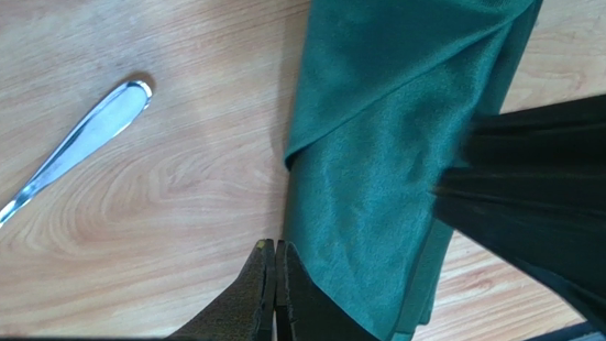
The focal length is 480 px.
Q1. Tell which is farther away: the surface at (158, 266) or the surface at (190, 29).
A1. surface at (158, 266)

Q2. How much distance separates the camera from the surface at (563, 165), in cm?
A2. 8.5

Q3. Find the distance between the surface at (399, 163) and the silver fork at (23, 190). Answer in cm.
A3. 16.7

